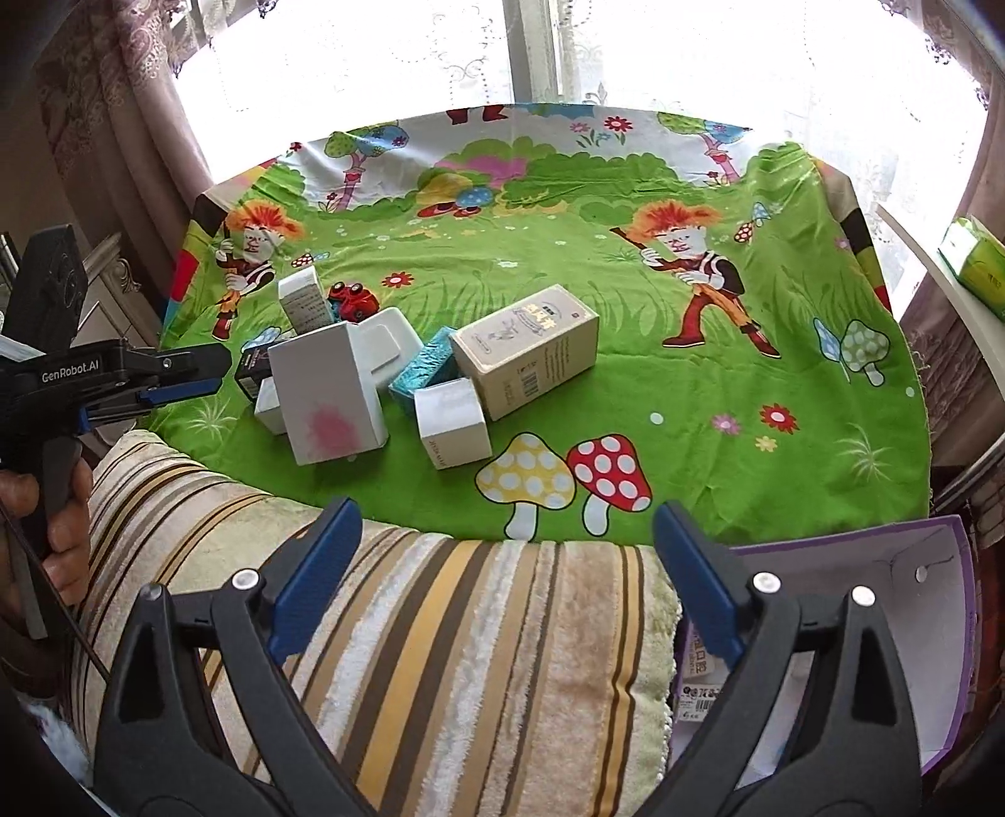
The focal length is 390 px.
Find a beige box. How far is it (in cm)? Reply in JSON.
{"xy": [528, 347], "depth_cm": 25.2}
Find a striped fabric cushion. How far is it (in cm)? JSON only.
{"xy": [490, 679], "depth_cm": 11.5}
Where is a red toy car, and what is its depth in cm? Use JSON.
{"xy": [353, 301], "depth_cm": 35.1}
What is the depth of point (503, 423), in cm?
27.8
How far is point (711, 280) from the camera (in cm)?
36.3
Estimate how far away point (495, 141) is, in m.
0.52
